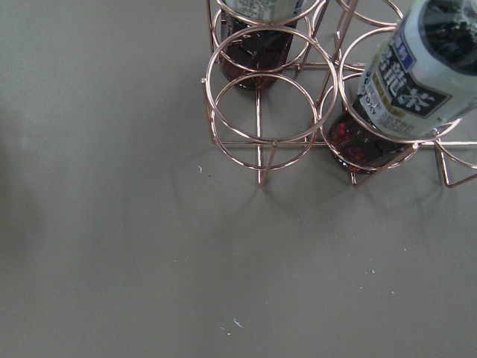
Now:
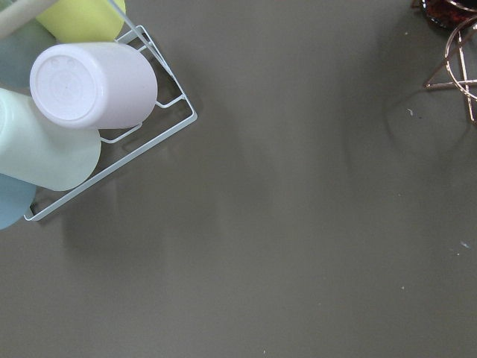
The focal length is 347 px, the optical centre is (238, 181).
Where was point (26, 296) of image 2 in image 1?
out of view
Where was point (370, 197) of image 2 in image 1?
[144, 260]
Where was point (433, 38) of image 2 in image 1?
[234, 96]
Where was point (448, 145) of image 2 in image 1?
[234, 207]
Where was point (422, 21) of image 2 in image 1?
[224, 77]
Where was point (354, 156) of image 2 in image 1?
[133, 212]
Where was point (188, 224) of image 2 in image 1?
out of view
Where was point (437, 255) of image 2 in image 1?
[207, 334]
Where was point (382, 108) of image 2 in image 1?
[172, 162]
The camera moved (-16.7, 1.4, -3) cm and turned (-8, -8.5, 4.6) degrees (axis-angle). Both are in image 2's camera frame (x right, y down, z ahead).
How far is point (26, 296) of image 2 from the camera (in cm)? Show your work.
In image 1: out of view, so can't triangulate
Depth ~ 39.6 cm
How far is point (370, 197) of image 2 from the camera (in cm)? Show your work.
In image 1: (144, 260)
Lens distortion: small
Without the rotation = (144, 260) rotated by (8, 8.5, -4.6) degrees = (203, 214)
Parallax in x = 203 - 370 = -167 px
Pixels from centre = 203 - 238 = -35 px
Depth = (focal length * move right - pixels from centre * move ahead) / parallax = (347 * (-16.7) - (-35) * (-3)) / (-167) = (-5794.9 - 105) / (-167) = -5899.9 / (-167) = 35.3 cm
